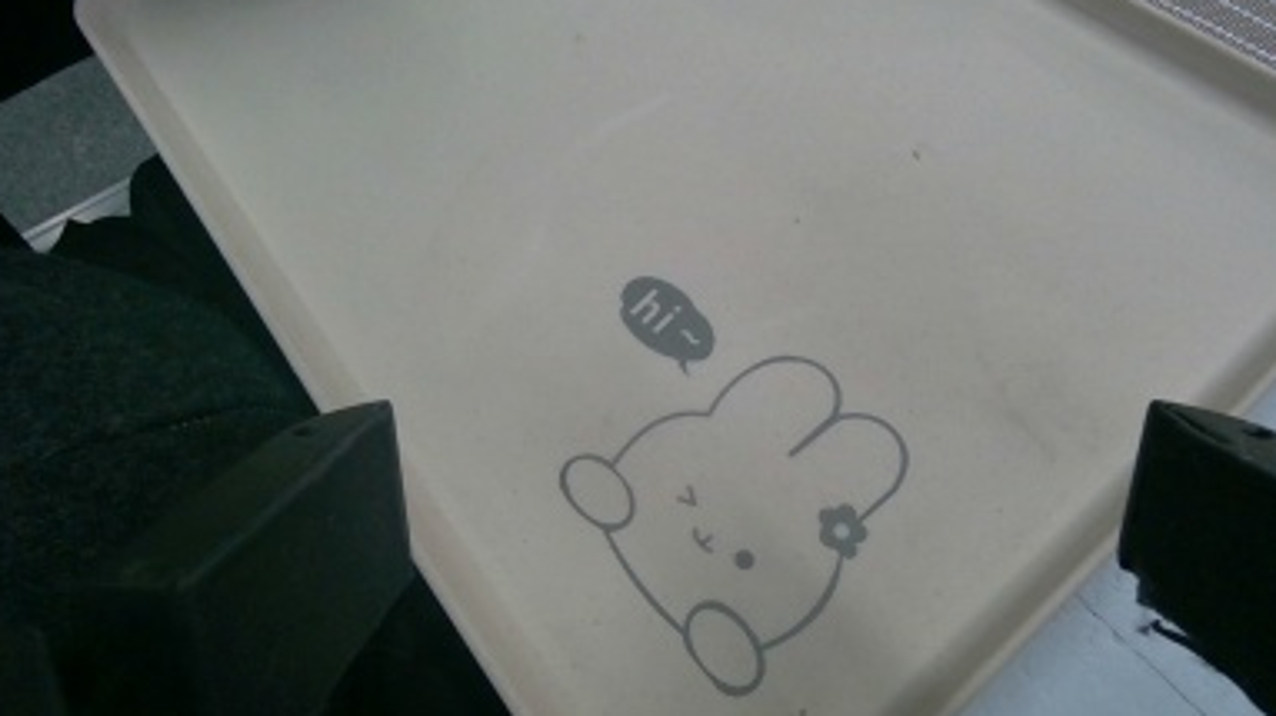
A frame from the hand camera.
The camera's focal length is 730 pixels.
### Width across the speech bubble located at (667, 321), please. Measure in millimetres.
18

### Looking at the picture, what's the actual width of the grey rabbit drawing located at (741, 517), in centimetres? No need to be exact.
7

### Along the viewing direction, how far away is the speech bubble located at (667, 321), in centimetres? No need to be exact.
20

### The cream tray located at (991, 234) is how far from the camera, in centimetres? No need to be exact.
20

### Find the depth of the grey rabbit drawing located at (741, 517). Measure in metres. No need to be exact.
0.17

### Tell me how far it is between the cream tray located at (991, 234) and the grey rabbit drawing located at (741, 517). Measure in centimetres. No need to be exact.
11

